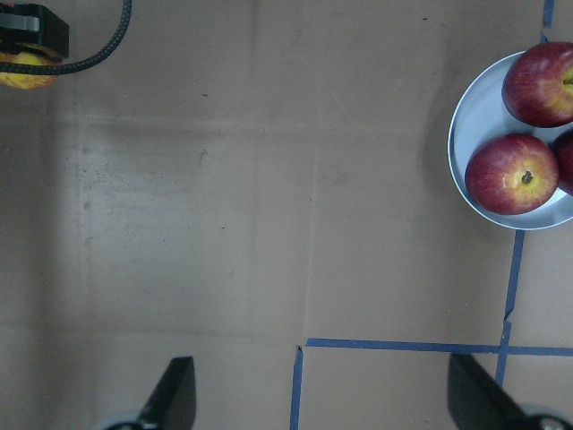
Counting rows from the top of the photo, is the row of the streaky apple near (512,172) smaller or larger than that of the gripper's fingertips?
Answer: The row number is smaller for the streaky apple near (512,172).
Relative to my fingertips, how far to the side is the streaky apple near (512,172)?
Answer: Something like 19.4 cm to the right.
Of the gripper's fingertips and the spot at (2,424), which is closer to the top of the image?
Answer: The gripper's fingertips are nearer the top of the image than the spot at (2,424).
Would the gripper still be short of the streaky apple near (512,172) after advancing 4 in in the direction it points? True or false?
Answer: true
